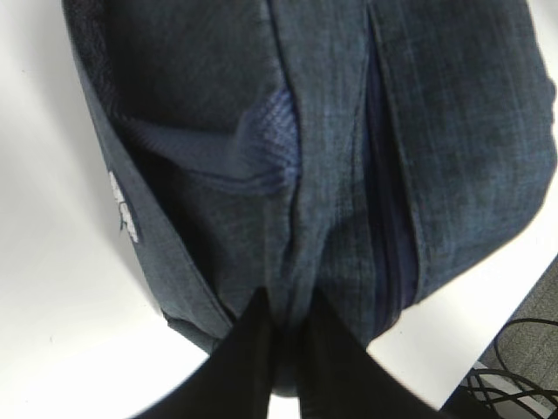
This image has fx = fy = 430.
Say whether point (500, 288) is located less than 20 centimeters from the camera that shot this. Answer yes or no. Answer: No.
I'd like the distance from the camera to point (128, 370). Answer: 26.3 centimeters.
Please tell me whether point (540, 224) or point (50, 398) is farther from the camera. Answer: Point (540, 224).
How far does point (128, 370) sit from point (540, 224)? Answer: 35.5 centimeters.
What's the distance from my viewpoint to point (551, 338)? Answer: 133.6 centimeters.
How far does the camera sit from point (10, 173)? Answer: 25.6 centimeters.
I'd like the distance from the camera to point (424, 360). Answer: 33.0 centimeters.
